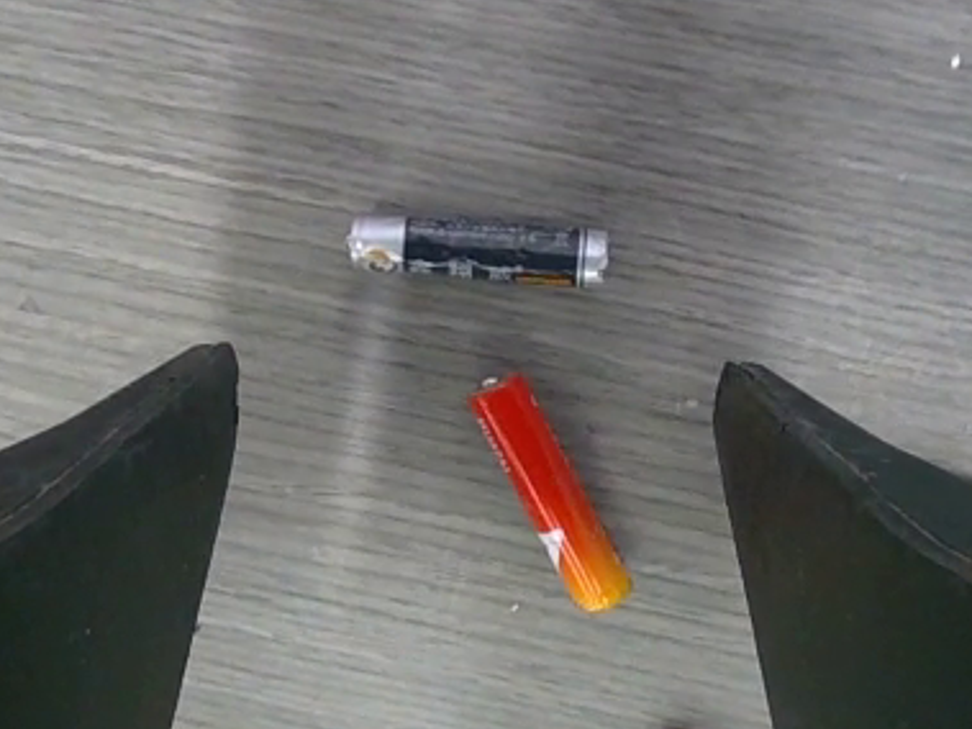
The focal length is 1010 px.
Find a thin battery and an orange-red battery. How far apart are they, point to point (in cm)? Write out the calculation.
Thin battery: at (468, 247), depth: about 16.3 cm
Orange-red battery: at (580, 553), depth: about 16.7 cm
Gap across the image: about 5.4 cm
Depth gap = 16.7 - 16.3 = 0.4 cm
Straight-line distance = sqrt(gap across the image^2 + depth gap^2) = sqrt(5.4^2 + 0.4^2) = 5.4 cm
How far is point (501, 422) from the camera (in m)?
0.166
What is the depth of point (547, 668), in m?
0.180
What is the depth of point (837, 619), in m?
0.098
